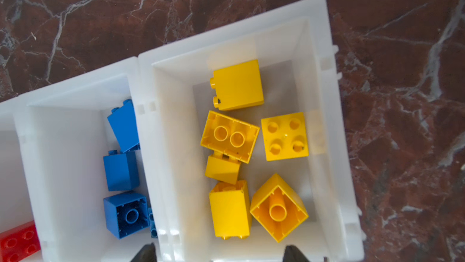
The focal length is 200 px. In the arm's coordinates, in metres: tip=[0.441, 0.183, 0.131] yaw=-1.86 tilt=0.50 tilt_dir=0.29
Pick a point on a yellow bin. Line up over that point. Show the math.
Yellow bin: at (337, 144)
Spot straight below the gripper: (242, 195)
Error right in the picture ~ 0.061 m
Error up in the picture ~ 0.046 m
Picture right, in the arm's axes = (cos(yaw), sin(yaw)) = (cos(-1.86), sin(-1.86)) = (-0.285, -0.958)
Picture up, in the arm's axes = (-sin(yaw), cos(yaw)) = (0.958, -0.285)
Move = error right * picture right + error up * picture up = 0.061 * (-0.285, -0.958) + 0.046 * (0.958, -0.285) = (0.027, -0.072) m
Target = tip + move = (0.441, 0.183) + (0.027, -0.072) = (0.468, 0.111) m
Length of the move = sqrt(0.027**2 + (-0.072)**2) = 0.077 m
Lined up to begin with (within 0.02 m)? 0.077 >= 0.02, so no
